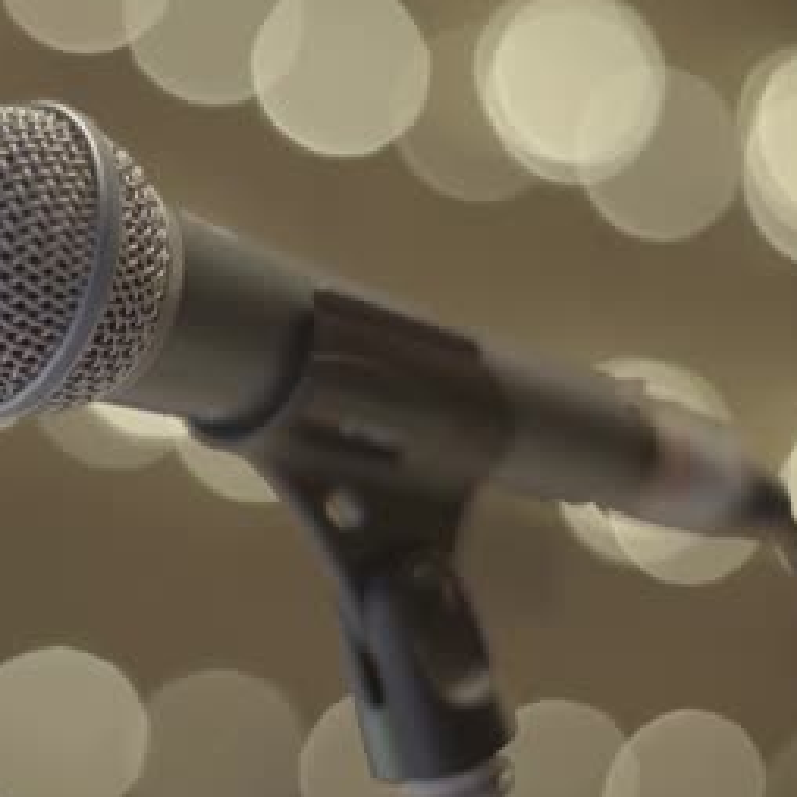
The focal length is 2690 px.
Whats the length of the metal band on microphone at [92, 277]
Measure in centimetres. Leave out the unit.
4

Find the distance between the metal band on microphone at [92, 277] and the camera. Measure in centimetres. Leave out the unit.
42

